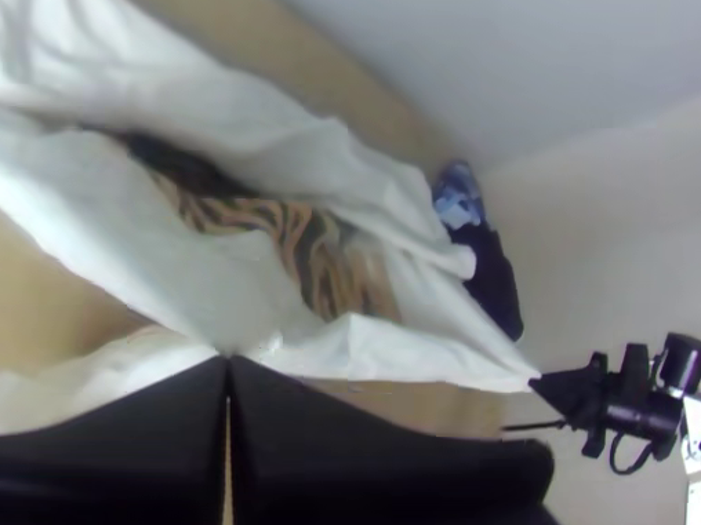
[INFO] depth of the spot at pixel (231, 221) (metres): 0.37
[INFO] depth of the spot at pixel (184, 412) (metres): 0.06
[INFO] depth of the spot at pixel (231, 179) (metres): 0.40
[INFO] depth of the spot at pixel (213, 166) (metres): 0.39
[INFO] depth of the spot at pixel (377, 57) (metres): 0.88
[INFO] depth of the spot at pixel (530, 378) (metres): 0.51
